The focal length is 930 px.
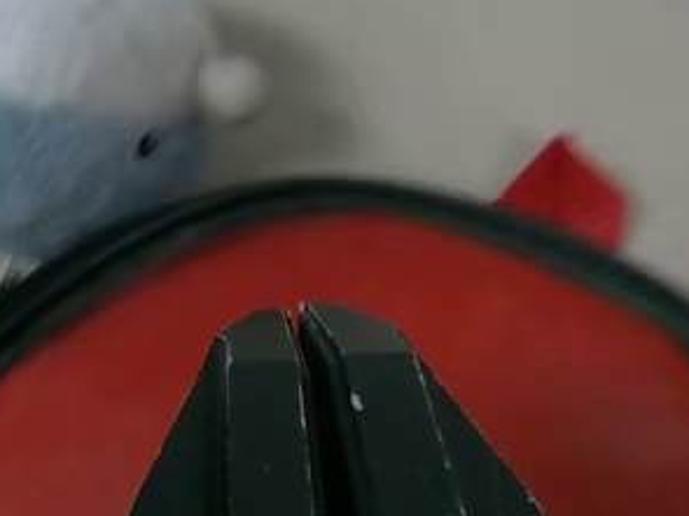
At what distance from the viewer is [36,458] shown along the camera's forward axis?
155 mm

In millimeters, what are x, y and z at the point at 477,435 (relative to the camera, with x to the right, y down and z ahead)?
(10, 14, 76)

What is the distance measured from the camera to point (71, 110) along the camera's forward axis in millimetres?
161

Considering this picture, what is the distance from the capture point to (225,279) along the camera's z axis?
0.16 metres

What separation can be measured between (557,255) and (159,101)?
7.7 cm

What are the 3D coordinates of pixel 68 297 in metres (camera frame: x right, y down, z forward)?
(-0.050, 0.007, 0.164)

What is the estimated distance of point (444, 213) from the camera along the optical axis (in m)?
0.17

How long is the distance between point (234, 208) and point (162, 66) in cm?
3.1

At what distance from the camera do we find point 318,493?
0.231 ft

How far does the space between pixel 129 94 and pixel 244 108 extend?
0.086ft

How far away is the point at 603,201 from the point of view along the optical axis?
19.5 centimetres

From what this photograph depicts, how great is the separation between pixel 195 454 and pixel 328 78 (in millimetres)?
163

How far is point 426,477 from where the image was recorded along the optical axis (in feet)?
0.23

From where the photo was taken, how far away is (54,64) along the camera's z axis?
0.16m

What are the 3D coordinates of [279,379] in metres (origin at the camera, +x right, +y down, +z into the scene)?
(-0.006, 0.010, 0.079)

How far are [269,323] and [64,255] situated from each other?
0.284 ft

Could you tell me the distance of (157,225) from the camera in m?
0.17

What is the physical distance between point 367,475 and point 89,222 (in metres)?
0.11
